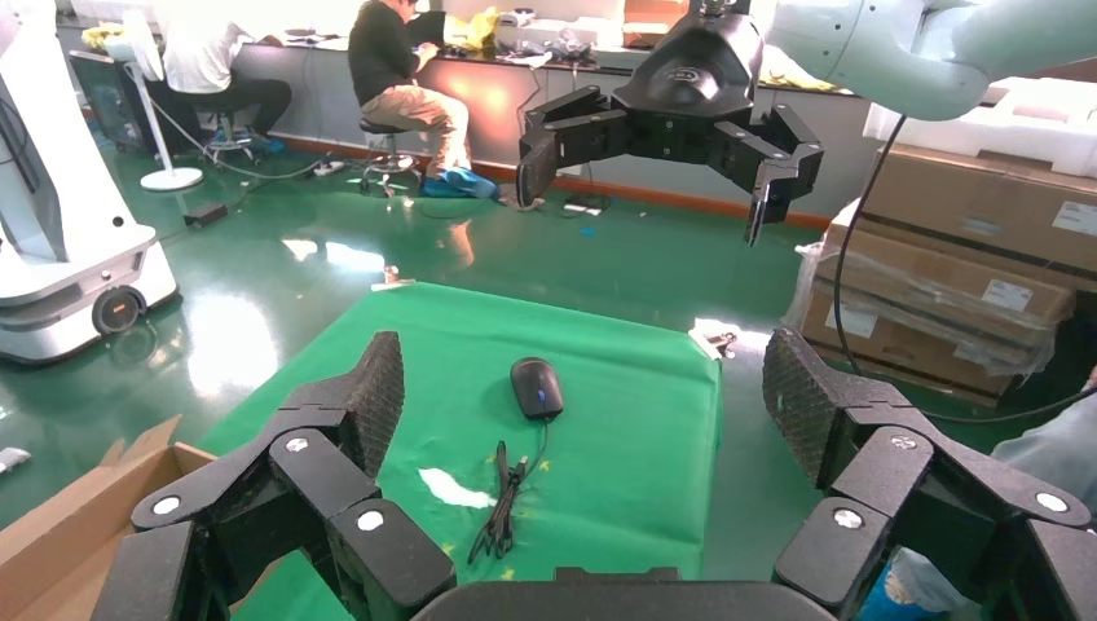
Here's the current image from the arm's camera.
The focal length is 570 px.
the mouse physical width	58 millimeters.
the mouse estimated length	88 millimeters.
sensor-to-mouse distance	716 millimeters.
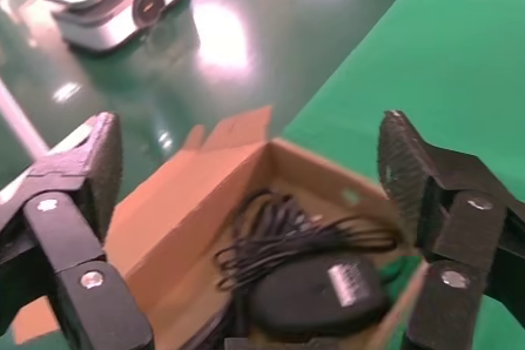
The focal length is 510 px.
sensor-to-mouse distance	394 millimeters.
